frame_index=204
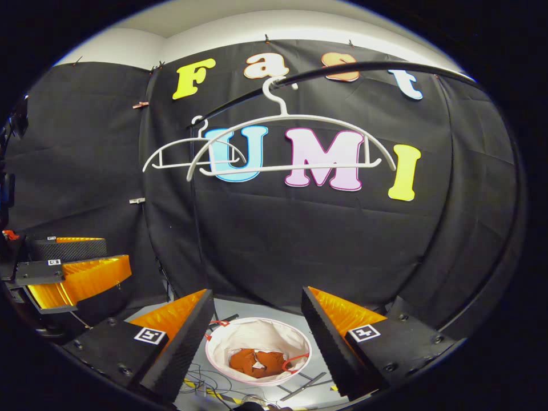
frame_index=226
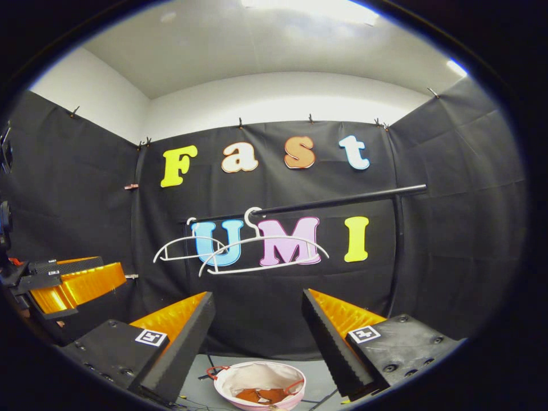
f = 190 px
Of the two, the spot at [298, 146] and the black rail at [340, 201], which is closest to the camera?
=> black rail at [340, 201]
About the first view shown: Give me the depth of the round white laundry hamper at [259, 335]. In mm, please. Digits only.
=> 593
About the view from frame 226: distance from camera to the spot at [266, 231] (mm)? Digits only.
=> 1025
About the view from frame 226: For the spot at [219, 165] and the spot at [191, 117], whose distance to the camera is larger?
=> spot at [191, 117]
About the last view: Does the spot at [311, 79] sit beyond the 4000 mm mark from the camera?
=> No
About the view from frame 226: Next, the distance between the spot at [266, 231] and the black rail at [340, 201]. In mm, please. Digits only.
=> 731
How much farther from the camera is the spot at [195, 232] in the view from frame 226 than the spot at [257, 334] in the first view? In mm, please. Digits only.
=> 403
